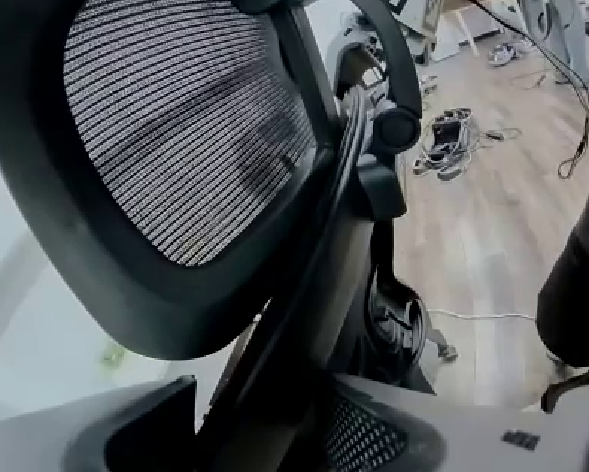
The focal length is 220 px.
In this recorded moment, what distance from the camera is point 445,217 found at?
4.246ft

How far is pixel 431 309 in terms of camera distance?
997mm

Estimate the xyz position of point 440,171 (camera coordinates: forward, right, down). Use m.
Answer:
(1.509, 1.050, -0.473)

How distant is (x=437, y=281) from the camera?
42.32 inches

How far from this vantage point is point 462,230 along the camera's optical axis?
1.159 metres

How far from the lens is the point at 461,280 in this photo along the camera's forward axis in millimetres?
996

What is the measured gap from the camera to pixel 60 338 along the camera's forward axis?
667 mm

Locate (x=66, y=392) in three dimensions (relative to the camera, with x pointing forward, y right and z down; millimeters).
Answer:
(598, -1099, 758)

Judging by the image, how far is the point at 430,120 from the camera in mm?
2051

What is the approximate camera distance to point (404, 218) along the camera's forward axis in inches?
58.85

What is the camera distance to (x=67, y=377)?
0.632 metres
